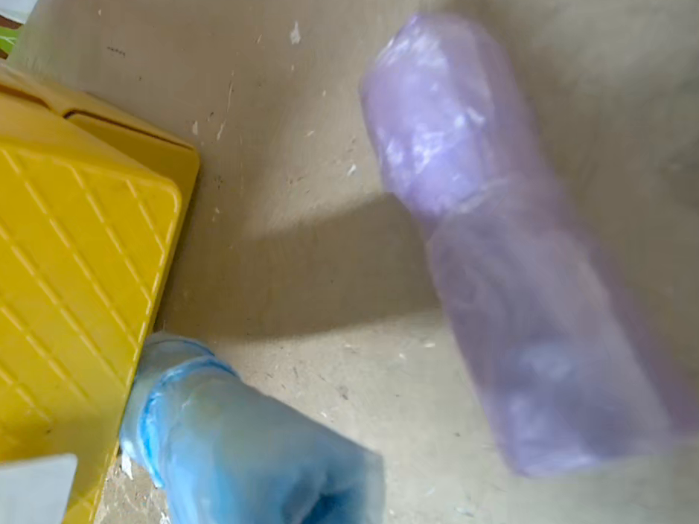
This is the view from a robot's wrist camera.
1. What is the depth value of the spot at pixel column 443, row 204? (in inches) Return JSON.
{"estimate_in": 5.4}
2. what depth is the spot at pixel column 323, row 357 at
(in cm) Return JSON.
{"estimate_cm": 19.2}
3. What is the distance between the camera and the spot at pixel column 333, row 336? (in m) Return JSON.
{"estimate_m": 0.190}
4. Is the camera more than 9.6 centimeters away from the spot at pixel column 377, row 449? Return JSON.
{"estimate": true}
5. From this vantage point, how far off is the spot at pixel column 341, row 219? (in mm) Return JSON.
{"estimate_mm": 194}
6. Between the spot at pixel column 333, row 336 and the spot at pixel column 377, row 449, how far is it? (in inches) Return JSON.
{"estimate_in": 1.6}
